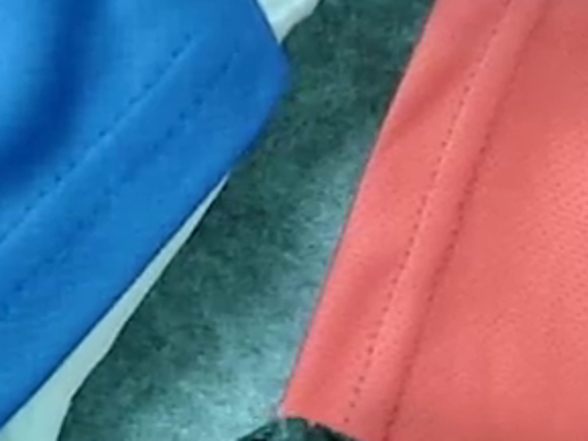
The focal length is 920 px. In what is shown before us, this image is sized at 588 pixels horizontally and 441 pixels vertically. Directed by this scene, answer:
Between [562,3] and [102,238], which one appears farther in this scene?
[562,3]

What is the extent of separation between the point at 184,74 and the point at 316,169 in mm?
47

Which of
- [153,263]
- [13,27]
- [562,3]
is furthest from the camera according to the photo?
[562,3]

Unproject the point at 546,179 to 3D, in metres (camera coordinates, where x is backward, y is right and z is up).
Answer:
(-0.152, 0.042, 0.007)

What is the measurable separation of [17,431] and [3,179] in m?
0.042

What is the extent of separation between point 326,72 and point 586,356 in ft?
0.220

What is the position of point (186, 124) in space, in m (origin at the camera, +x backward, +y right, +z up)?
(-0.122, -0.014, 0.012)

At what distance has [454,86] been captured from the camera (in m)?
0.154

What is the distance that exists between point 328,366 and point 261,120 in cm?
4.2

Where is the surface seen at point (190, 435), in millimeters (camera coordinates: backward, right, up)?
(-153, -17, -36)

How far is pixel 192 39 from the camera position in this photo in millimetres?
120

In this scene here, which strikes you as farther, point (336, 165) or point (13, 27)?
point (336, 165)

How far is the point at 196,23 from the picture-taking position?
0.119m

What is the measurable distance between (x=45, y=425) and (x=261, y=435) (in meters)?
0.036

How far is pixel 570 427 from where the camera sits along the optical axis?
0.466 ft

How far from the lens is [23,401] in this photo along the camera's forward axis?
12.2 centimetres

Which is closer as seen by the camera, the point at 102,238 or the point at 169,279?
the point at 102,238

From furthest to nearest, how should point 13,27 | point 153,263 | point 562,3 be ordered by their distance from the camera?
point 562,3 → point 153,263 → point 13,27

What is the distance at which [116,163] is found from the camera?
121mm

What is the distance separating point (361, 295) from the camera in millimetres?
147

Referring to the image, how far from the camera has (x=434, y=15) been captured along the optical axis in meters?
0.160

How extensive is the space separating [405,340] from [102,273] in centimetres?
4.9

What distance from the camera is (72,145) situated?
0.119 meters
